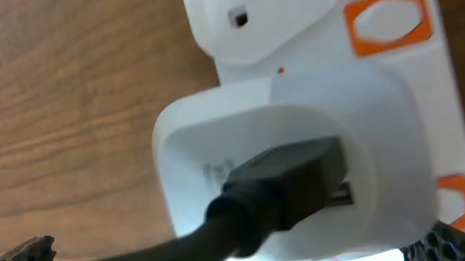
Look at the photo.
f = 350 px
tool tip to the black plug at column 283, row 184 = 0.06 meters
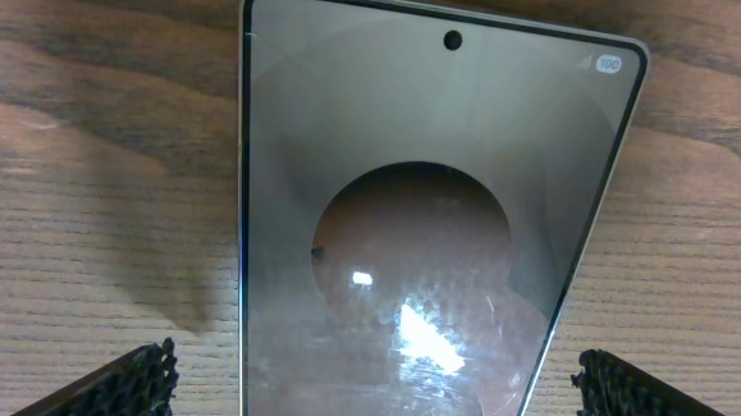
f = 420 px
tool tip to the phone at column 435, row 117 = 0.06 meters
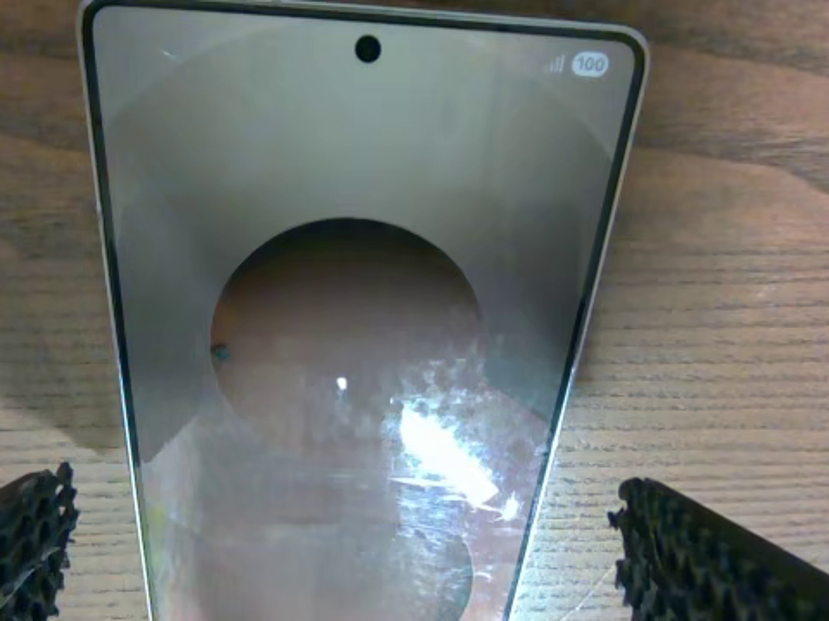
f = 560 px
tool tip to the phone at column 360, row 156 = 0.06 meters
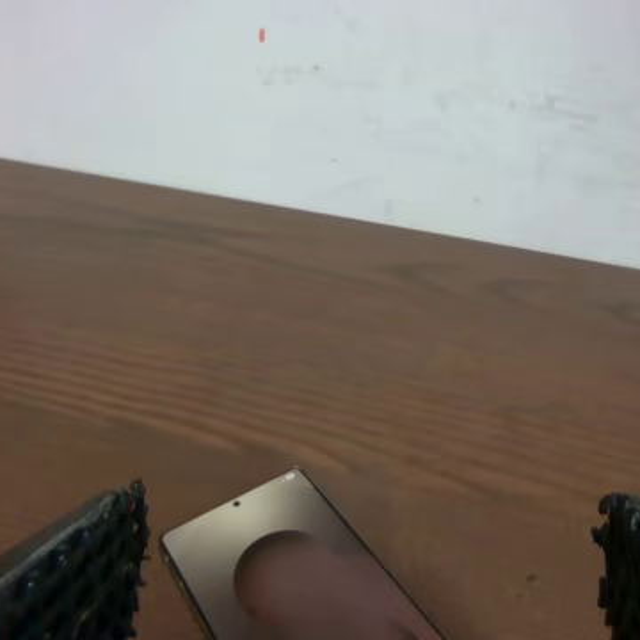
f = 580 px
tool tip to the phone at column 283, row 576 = 0.19 meters
